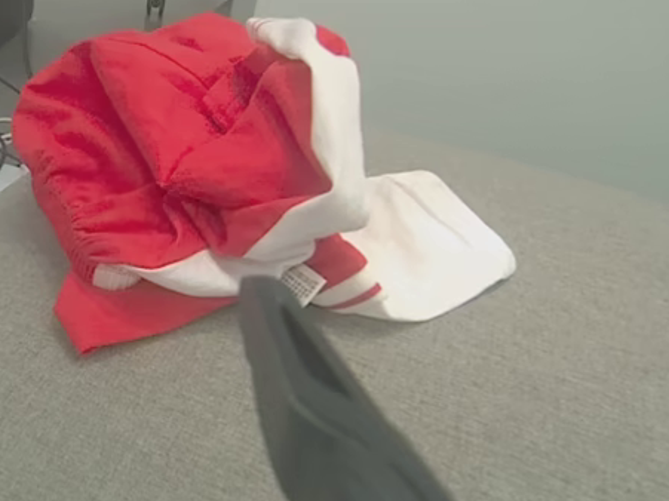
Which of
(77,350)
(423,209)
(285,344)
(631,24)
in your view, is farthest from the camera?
(631,24)

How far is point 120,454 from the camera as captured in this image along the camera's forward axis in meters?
0.27

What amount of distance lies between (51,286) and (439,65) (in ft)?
2.14

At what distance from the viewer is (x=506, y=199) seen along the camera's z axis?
1.702 ft

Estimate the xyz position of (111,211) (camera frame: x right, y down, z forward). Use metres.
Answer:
(-0.097, -0.018, 0.315)

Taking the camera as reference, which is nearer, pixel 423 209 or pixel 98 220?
pixel 98 220

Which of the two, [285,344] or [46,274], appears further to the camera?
[46,274]

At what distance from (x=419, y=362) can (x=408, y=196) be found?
0.11 metres

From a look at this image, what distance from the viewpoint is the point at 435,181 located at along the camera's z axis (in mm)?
422

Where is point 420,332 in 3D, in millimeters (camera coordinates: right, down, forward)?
(38, 38, 364)

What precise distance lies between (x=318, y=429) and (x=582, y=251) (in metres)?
0.41

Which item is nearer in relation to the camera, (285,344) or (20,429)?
(285,344)

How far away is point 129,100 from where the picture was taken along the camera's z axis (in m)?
0.33

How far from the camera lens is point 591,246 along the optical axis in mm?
479

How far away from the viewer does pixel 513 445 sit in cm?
31.9

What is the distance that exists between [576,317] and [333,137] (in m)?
0.17

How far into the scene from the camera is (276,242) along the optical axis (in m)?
0.31

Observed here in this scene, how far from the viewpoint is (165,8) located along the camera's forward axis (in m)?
2.11

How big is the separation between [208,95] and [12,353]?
15.5cm

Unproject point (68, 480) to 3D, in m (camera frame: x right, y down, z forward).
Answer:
(-0.096, 0.087, 0.257)

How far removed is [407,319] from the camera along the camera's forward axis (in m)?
0.36

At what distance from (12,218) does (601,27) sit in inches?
26.30

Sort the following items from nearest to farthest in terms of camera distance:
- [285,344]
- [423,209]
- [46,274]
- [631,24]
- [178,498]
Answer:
[285,344]
[178,498]
[46,274]
[423,209]
[631,24]
